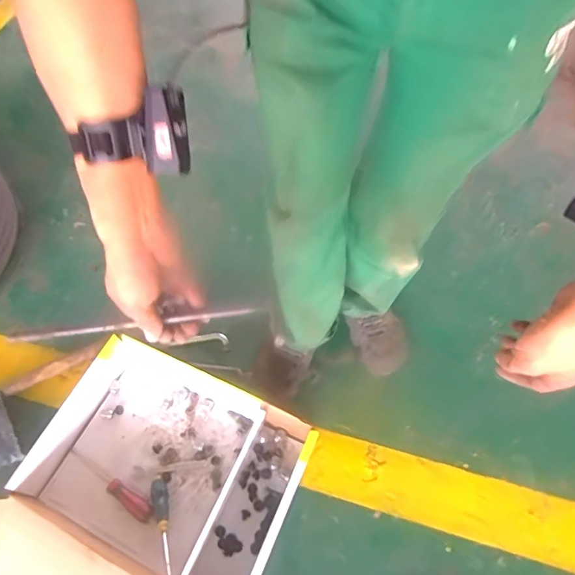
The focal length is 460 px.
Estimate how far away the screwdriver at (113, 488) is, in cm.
86.5
